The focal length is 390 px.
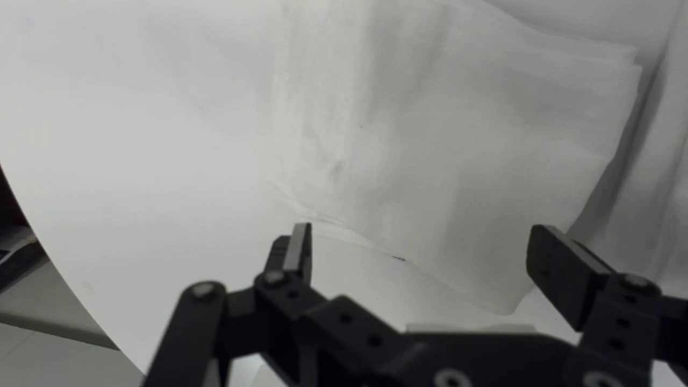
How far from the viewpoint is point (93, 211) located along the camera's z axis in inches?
16.03

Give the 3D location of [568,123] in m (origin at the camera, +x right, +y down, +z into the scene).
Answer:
(0.097, -0.031, 0.172)

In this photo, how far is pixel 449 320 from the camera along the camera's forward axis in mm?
319

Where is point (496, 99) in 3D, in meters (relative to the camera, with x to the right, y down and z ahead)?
(0.069, -0.044, 0.181)

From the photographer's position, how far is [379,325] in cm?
9.0

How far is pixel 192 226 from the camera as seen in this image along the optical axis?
1.202ft

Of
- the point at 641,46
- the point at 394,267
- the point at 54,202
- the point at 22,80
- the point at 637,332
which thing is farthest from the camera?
the point at 54,202

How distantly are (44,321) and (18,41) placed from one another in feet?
3.266

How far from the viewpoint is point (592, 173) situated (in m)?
0.177

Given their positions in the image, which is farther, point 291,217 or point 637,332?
point 291,217

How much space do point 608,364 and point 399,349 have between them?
40 mm

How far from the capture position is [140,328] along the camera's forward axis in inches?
19.17

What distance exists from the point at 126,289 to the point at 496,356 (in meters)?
0.472

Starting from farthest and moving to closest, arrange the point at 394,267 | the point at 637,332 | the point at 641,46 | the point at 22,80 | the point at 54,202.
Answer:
the point at 54,202
the point at 22,80
the point at 394,267
the point at 641,46
the point at 637,332

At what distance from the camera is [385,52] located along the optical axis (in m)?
0.193

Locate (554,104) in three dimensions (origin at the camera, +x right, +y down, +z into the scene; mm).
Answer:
(90, -39, 171)

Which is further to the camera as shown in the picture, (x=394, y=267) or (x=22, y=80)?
(x=22, y=80)

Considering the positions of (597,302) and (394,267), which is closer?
(597,302)

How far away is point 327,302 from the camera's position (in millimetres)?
99

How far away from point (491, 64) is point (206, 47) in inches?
7.62

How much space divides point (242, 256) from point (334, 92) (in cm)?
20.9

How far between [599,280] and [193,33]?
273 millimetres

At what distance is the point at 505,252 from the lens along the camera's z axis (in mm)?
208
